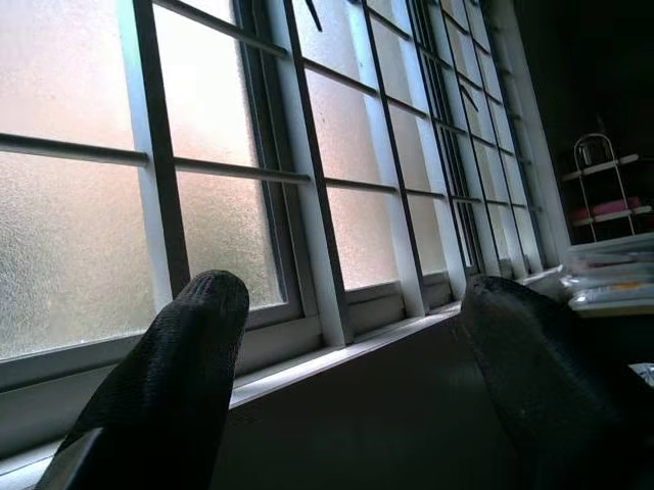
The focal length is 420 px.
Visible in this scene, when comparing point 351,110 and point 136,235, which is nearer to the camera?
point 136,235

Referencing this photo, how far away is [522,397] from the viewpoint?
7.6cm

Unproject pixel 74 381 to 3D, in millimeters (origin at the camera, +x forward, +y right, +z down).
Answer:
(309, -195, 105)

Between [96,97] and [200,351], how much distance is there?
15.43 inches

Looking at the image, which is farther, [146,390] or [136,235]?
[136,235]

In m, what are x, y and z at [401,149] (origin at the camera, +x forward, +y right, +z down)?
(0.792, 0.130, -0.178)

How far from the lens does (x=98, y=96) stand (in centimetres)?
37.8

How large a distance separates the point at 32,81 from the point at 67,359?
0.232 meters

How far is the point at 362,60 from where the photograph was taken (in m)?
0.736

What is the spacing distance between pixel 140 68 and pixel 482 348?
15.59 inches

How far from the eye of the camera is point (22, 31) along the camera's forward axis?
1.152 ft

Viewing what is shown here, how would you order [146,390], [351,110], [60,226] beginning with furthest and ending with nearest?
[351,110] > [60,226] > [146,390]

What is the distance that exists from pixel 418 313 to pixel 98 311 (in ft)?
1.472

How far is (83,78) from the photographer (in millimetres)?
374

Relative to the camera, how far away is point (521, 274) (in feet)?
3.536

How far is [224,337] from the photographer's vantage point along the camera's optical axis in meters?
0.085

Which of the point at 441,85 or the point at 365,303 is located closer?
the point at 365,303

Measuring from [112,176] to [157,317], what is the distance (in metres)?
0.345

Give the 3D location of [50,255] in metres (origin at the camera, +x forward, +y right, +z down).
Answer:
(0.331, -0.227, 0.011)

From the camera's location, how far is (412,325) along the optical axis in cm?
56.0

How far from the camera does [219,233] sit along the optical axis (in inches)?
17.95

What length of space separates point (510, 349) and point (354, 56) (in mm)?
744

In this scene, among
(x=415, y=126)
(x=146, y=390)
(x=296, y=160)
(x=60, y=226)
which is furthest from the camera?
(x=415, y=126)
